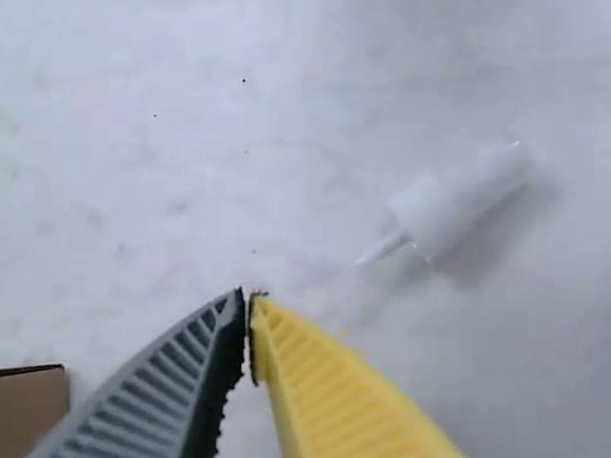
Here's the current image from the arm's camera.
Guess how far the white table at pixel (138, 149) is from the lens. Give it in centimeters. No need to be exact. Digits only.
22
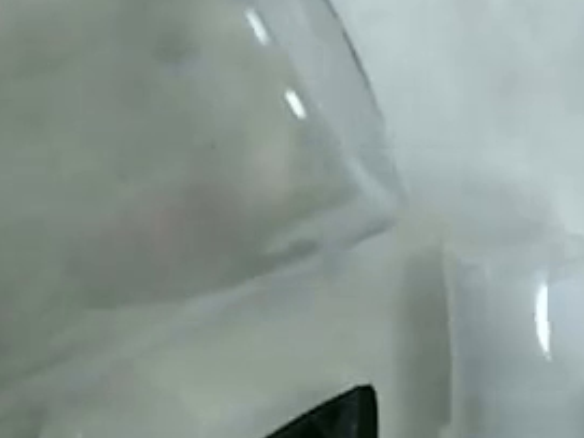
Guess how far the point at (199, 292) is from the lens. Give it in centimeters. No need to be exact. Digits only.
13
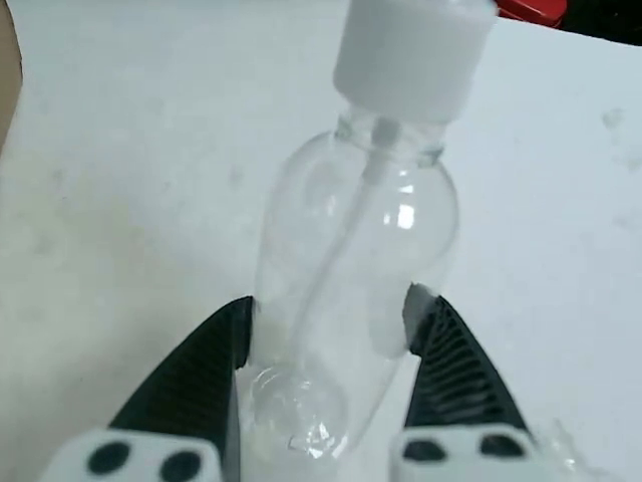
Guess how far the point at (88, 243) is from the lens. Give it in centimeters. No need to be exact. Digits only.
17
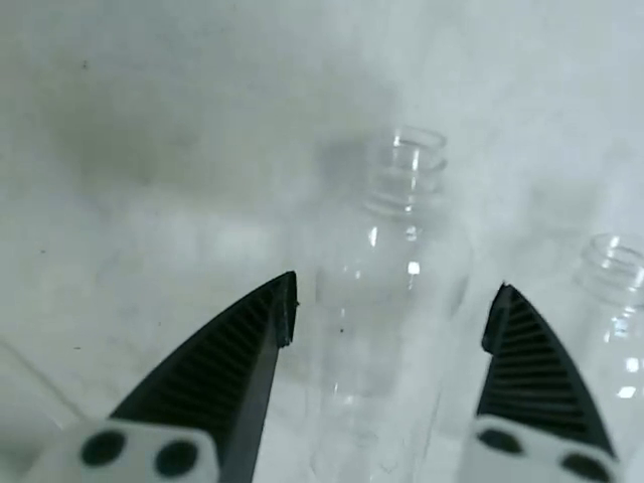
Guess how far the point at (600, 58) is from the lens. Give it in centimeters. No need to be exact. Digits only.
11
